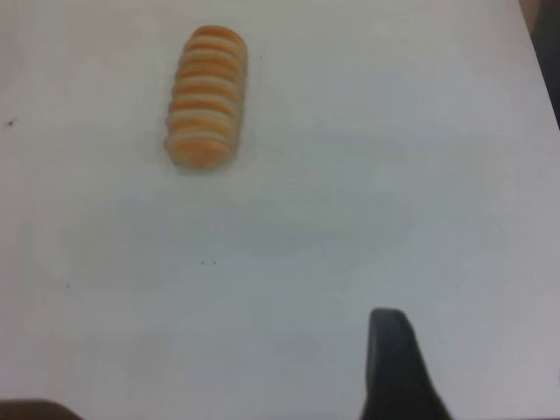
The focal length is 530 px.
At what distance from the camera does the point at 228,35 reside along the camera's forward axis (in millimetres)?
496

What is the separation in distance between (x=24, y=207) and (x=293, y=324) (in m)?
0.250

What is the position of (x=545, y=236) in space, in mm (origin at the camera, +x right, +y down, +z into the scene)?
(230, 19, 458)

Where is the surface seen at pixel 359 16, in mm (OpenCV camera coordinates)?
(88, -208, 562)

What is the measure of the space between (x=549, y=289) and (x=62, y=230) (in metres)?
0.407

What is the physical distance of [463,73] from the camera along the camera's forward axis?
532 millimetres

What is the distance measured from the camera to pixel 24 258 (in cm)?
44.1

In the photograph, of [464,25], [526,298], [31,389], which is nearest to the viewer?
[31,389]

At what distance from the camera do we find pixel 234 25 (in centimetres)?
55.3

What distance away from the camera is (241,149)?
49.0 centimetres

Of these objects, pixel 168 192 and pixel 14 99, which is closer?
pixel 168 192

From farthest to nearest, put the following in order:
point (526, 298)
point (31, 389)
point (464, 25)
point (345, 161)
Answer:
point (464, 25) > point (345, 161) > point (526, 298) > point (31, 389)

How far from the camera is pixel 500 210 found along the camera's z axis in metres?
0.468

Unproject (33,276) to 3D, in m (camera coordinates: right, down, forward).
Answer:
(-0.196, 0.051, 0.435)

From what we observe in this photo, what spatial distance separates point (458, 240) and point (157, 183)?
266 mm

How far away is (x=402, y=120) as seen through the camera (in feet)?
1.664

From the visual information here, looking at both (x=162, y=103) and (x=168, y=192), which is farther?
(x=162, y=103)

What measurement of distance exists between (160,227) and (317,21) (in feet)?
0.904

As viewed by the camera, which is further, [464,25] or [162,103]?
[464,25]

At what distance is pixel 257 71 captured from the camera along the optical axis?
52.9cm

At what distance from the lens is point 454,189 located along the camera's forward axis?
47.6cm

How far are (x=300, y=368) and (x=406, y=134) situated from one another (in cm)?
23.8

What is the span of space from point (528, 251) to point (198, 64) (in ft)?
1.073
